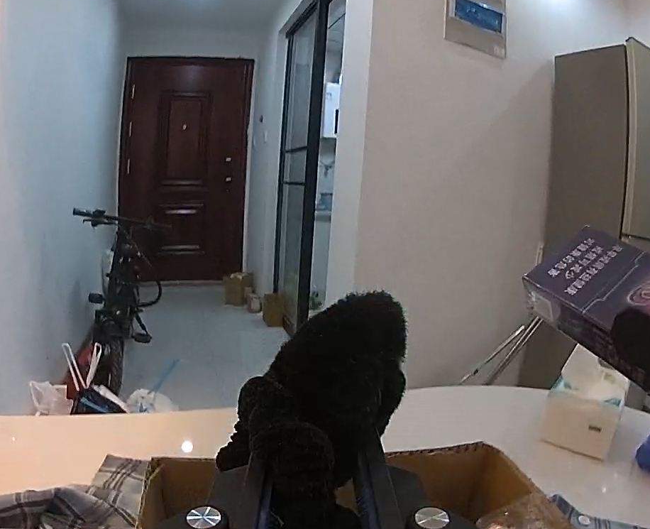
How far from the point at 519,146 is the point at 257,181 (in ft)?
7.908

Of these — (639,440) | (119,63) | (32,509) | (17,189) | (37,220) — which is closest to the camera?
(32,509)

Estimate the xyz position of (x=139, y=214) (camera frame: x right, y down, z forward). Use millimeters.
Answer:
(-1696, -499, 3757)

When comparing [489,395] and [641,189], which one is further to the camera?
[641,189]

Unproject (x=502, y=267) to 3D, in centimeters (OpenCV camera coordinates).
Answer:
(77.7, -0.3, 181.3)

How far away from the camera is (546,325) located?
6.000 feet

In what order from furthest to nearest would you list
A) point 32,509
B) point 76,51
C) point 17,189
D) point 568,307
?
point 76,51 > point 17,189 > point 32,509 > point 568,307

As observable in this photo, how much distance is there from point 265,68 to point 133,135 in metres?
1.321

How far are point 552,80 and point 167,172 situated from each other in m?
3.216

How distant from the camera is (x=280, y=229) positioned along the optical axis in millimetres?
3120

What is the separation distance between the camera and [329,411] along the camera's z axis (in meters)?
0.100

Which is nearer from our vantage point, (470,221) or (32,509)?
(32,509)

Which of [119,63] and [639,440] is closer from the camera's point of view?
[639,440]

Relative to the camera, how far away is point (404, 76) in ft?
4.999

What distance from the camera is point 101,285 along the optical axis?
274.8 centimetres

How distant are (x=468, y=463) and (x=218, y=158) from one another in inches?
156.59

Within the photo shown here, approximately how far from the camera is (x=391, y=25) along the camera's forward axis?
1471 millimetres

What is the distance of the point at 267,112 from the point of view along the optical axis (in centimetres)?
344.4

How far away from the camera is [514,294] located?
186.7 cm

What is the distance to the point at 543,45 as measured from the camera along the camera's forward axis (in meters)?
1.686

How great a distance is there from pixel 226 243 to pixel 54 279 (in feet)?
7.695

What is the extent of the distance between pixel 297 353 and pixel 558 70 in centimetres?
215.6

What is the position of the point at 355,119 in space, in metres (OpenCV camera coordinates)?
(0.118, -0.555, 1.602)
